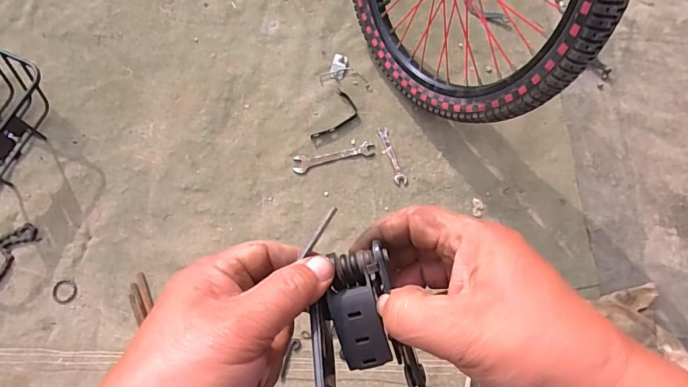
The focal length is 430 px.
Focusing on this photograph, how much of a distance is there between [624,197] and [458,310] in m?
0.753

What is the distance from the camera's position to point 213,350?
185 millimetres

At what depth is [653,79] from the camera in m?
0.865

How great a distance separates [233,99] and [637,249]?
0.772 metres

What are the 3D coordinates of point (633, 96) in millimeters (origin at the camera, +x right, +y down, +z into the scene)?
(580, -195, 852)

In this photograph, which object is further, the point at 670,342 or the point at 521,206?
the point at 521,206

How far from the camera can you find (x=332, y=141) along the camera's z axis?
30.77 inches

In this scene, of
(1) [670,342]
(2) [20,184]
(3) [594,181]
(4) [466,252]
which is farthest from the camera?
(3) [594,181]

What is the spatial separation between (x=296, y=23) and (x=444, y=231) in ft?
2.411

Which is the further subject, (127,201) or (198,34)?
(198,34)

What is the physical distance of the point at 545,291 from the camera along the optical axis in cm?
19.0

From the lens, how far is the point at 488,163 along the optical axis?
2.583ft

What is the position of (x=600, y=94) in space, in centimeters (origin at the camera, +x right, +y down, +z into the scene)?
(51.3, -19.7, 85.1)

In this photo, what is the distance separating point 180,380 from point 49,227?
2.193ft

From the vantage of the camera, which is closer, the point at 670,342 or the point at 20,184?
the point at 670,342

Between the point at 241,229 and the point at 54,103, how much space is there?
0.400m

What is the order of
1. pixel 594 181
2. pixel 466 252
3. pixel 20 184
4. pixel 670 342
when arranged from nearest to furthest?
pixel 466 252
pixel 670 342
pixel 20 184
pixel 594 181

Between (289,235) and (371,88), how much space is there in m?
0.322

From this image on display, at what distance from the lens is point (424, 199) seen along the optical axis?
0.756m

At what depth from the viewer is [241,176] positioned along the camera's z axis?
2.478 ft

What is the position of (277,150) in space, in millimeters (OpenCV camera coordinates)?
(-120, -78, 773)

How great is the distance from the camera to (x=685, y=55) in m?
0.881

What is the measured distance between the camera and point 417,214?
23.4 cm
